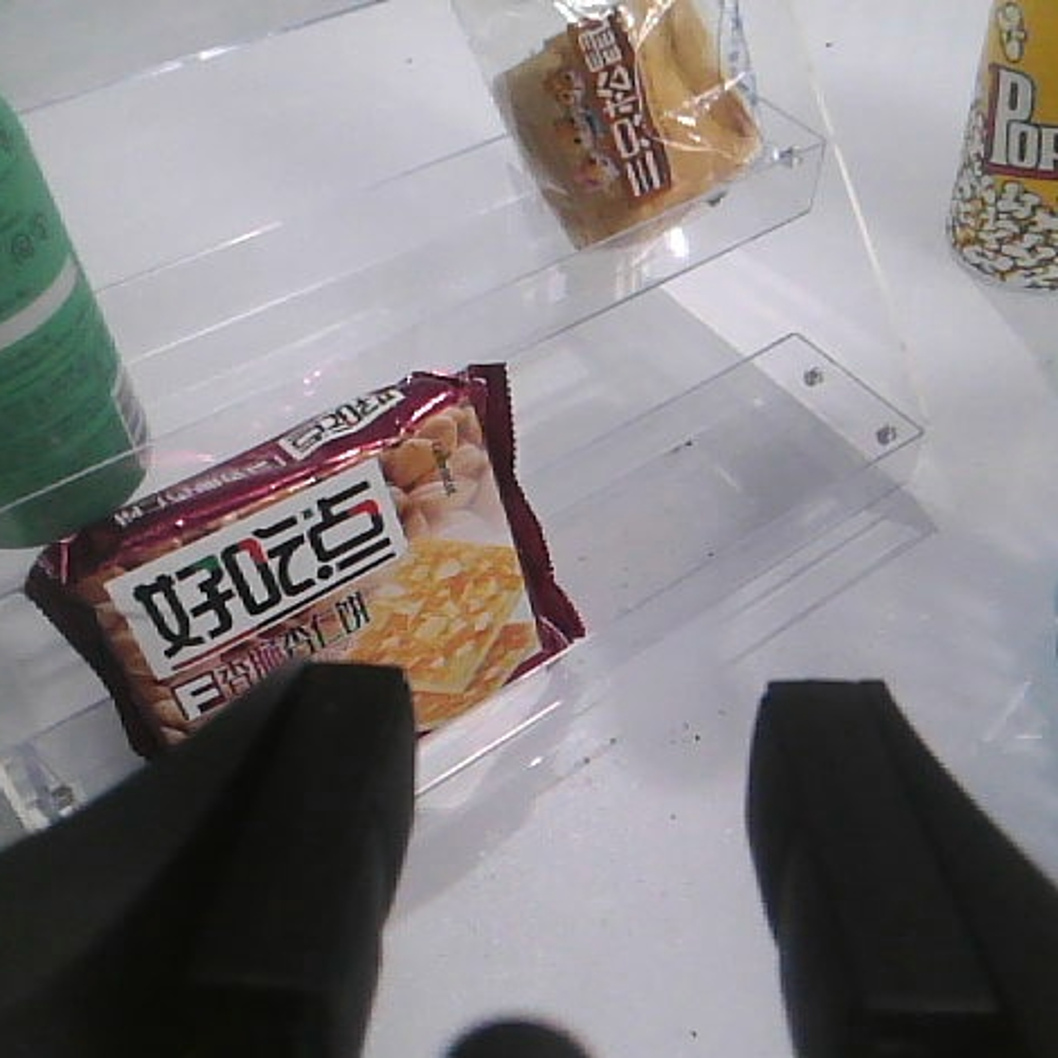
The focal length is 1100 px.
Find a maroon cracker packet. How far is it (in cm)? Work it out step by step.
Location: (374, 534)
Endpoints: (112, 695), (526, 500)
Size in pixels = √((526 - 112)² + (695 - 500)²) = 458 px
True size ≈ 13.4 cm
Depth = focal length · true size / size in pixels = 1100 · 13.4 / 458 = 32.2 cm
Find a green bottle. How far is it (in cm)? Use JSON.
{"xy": [3, 404], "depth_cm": 28.8}
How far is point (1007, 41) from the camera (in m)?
0.486
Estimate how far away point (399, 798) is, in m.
0.110
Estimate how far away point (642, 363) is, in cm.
52.9
